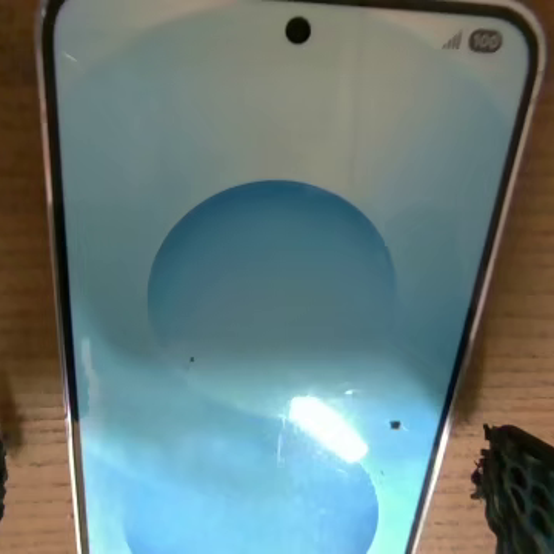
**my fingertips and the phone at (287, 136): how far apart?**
I'd put it at 2.3 inches.

